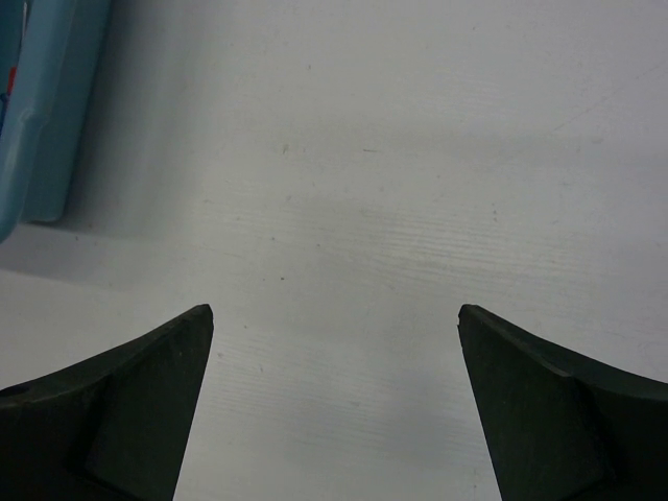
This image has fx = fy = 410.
Prompt: Is the camera more than 520 millimeters away from the tray at x=41, y=104? True or false?
Response: False

Prompt: How far is the tray at x=41, y=104 from point x=146, y=330?
Response: 163 millimeters

Prompt: If I'm looking through this camera, how far away is point x=146, y=330?
Response: 306 millimeters

Prompt: whether point x=588, y=408 is farther from the viewer than point x=98, y=79
True or false?
Response: False

Prompt: What's the 3D distance point x=588, y=408 to point x=98, y=79?
Response: 399 millimeters

Prompt: What's the camera's distance to point x=100, y=25?
Response: 307 millimeters

